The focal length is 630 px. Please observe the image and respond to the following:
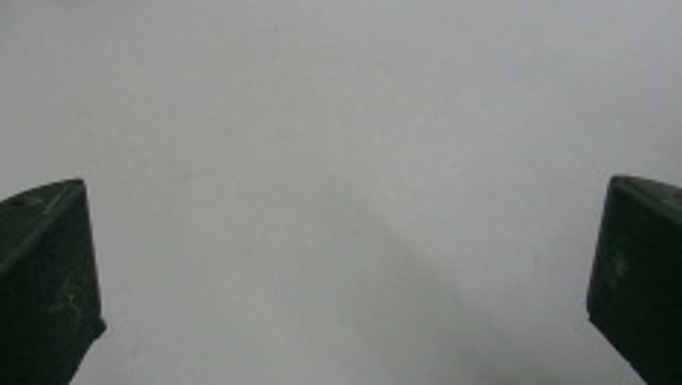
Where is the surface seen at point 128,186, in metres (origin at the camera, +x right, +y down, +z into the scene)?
(-0.071, -0.002, 0.207)

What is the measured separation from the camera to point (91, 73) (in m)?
0.246

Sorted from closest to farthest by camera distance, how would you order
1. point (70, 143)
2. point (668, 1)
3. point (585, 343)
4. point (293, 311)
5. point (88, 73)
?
1. point (585, 343)
2. point (293, 311)
3. point (668, 1)
4. point (70, 143)
5. point (88, 73)

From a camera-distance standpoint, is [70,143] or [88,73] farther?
[88,73]

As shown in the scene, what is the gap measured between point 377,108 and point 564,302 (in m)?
0.083

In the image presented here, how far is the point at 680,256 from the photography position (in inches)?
3.36

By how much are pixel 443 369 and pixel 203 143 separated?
0.362 ft

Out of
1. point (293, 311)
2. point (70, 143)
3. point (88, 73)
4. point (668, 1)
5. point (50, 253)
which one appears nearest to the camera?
point (50, 253)

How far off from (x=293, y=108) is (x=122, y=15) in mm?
105

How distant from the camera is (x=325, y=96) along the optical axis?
0.690 ft

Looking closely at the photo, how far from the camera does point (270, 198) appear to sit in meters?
0.191

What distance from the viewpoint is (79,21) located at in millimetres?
269

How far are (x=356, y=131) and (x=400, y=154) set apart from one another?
1.7 centimetres

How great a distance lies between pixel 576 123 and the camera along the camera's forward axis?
18.2 centimetres

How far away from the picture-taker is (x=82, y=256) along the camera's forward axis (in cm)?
9.4

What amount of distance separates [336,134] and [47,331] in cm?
13.0

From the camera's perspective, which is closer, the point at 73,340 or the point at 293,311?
the point at 73,340

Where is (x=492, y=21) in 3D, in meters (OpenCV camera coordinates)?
(0.049, -0.056, 0.212)

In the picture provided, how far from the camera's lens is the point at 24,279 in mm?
75

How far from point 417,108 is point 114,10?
0.488 feet

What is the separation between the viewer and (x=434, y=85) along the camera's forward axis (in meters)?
0.202

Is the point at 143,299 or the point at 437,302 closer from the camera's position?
the point at 437,302

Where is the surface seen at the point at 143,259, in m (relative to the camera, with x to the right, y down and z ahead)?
(-0.061, 0.020, 0.189)
